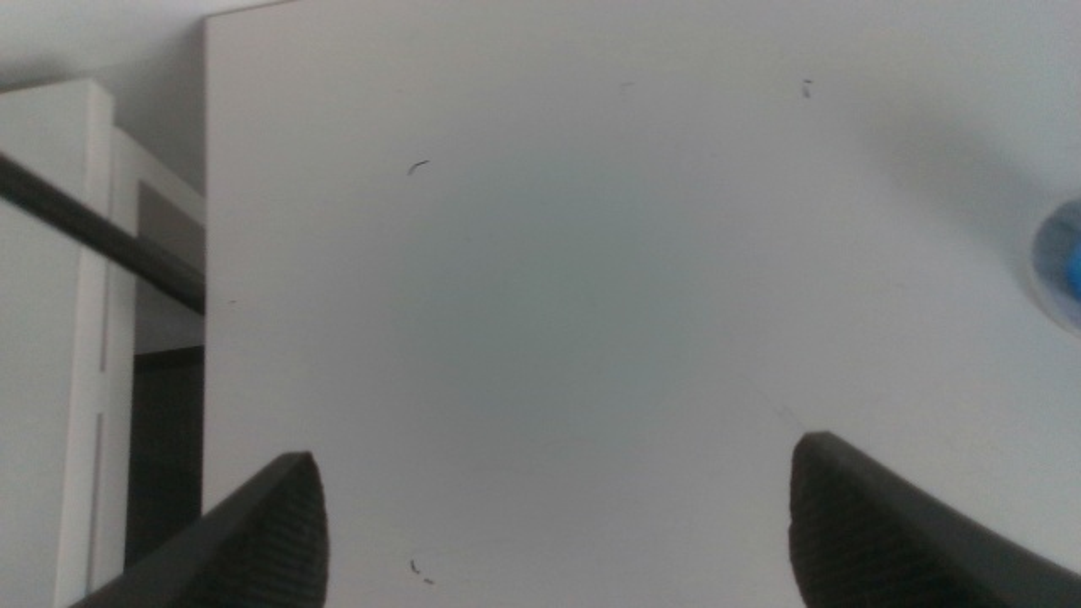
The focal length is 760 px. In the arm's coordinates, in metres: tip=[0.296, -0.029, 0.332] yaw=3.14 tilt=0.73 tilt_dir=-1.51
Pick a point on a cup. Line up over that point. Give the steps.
Cup: pixel (1064, 267)
Spot straight below the gripper: (595, 570)
Error right in the picture ≈ 0.262 m
Error up in the picture ≈ 0.147 m
Picture right, in the arm's axes = (cos(yaw), sin(yaw)) = (cos(3.14), sin(3.14)) = (-1.000, 0.002)
Picture up, in the arm's axes = (-sin(yaw), cos(yaw)) = (-0.002, -1.000)
Move = error right * picture right + error up * picture up = 0.262 * (-1.000, 0.002) + 0.147 * (-0.002, -1.000) = (-0.262, -0.146) m
New position = tip + move = (0.296, -0.029) + (-0.262, -0.146) = (0.034, -0.175) m
Length of the move = sqrt((-0.262)^2 + (-0.146)^2) = 0.300 m
Lined up already (within 0.02 m)? 0.300 >= 0.02, so no
